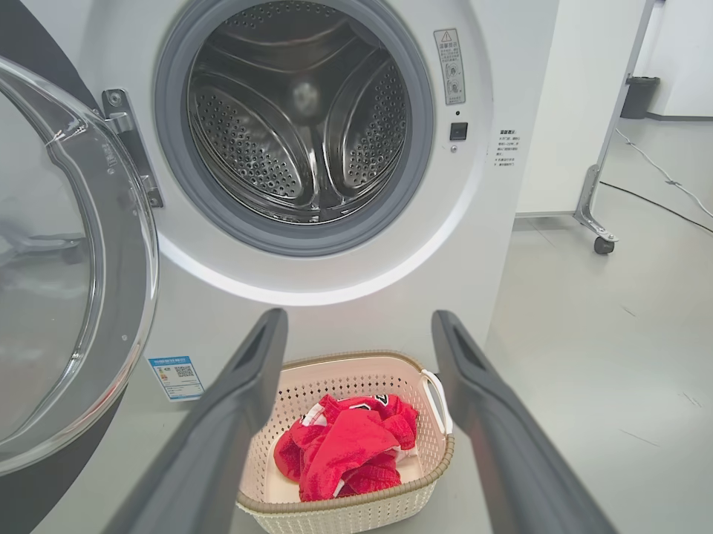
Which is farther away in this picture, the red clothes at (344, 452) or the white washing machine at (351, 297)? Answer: white washing machine
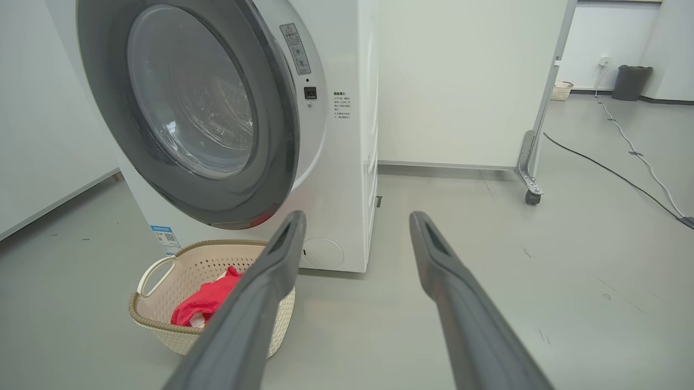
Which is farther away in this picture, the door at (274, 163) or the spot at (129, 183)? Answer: spot at (129, 183)
